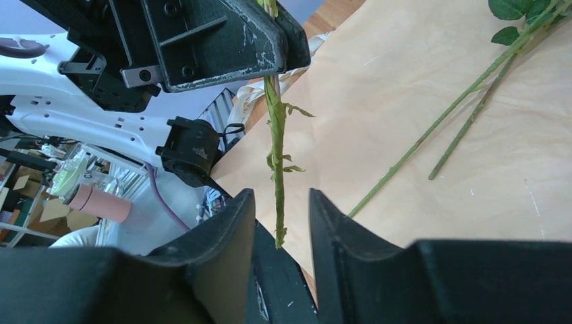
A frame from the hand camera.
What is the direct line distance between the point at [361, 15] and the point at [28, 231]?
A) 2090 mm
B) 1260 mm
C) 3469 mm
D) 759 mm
C)
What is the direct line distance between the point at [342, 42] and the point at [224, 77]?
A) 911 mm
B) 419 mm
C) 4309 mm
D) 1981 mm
B)
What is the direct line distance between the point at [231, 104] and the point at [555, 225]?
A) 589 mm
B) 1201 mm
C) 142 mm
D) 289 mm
A)
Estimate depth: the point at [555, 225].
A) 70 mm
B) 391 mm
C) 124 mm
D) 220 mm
D)
